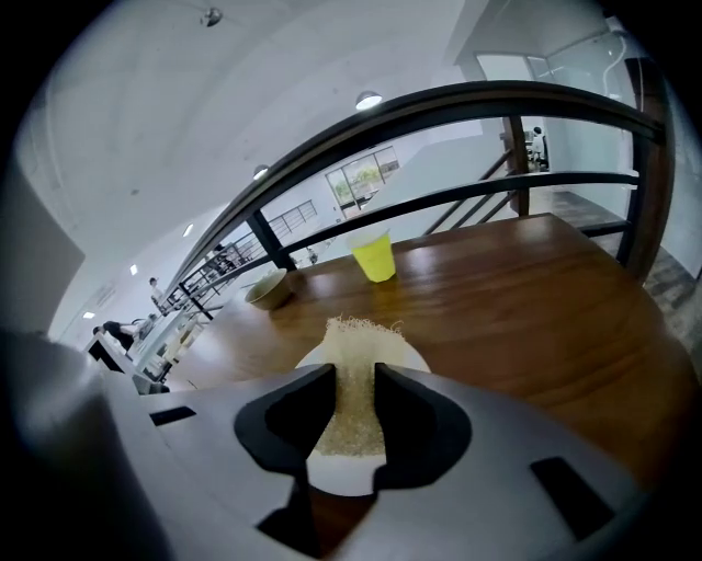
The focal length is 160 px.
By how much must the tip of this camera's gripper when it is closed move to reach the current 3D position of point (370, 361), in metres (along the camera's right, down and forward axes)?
(0.018, 0.000, 0.001)

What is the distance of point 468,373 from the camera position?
0.381ft

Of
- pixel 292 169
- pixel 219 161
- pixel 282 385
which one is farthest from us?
pixel 219 161

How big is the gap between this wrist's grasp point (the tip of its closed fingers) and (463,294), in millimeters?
165

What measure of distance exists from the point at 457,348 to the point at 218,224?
2.695ft

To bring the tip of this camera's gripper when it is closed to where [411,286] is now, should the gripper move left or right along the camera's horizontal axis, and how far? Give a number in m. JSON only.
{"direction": "right", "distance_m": 0.091}

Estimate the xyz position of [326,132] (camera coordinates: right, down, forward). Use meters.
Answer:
(-0.065, -0.357, 0.307)

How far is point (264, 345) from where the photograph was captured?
0.256 m

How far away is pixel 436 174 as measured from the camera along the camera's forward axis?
1.449 m

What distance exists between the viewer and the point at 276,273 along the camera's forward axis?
39.9 cm

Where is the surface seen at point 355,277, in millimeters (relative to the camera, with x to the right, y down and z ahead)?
(4, -11, 313)

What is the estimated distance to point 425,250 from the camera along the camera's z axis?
293 mm

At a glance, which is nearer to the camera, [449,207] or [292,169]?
[292,169]

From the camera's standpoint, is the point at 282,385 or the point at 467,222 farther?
the point at 467,222

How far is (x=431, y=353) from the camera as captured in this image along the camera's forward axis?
14.6cm

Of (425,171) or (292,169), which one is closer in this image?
(292,169)

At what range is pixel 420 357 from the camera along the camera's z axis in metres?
0.139

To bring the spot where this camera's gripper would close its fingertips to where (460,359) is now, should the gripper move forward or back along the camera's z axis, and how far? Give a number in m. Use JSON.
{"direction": "forward", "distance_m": 0.022}

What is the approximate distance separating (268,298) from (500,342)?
373mm

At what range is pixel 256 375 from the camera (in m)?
0.208

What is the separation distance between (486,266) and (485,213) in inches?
76.82

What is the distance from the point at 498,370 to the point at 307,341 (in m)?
0.227

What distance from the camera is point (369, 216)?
1.436ft

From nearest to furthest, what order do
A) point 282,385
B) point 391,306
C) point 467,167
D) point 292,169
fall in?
point 282,385
point 391,306
point 292,169
point 467,167

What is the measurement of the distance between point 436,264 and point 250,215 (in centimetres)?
59.1

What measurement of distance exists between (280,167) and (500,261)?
53.1cm

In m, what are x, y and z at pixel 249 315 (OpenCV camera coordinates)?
(-0.266, 0.080, 0.380)
